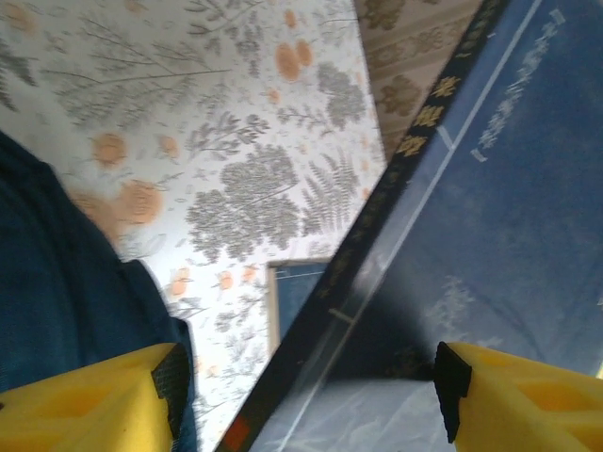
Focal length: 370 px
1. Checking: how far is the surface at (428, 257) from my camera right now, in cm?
Close to 9.0 cm.
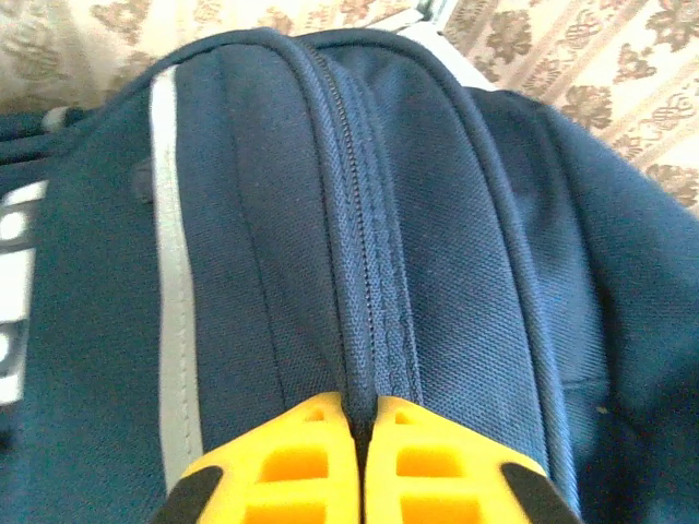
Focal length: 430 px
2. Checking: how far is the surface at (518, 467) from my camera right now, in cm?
Close to 6.2 cm.
